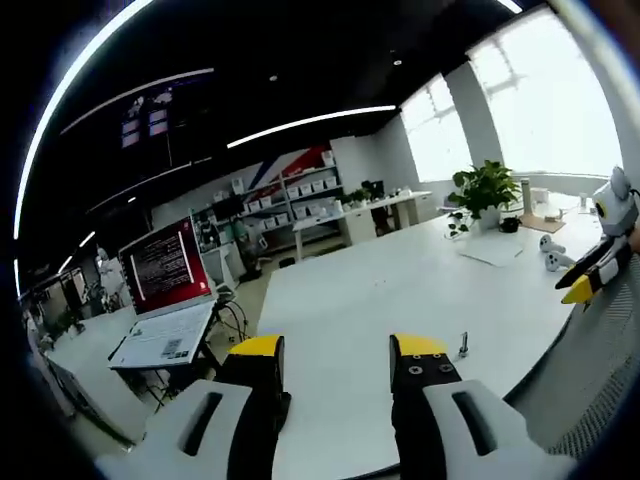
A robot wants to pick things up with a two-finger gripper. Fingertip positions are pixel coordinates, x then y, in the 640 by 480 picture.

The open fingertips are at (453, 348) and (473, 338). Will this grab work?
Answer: Yes

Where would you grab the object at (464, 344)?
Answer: [[454, 346], [474, 342]]

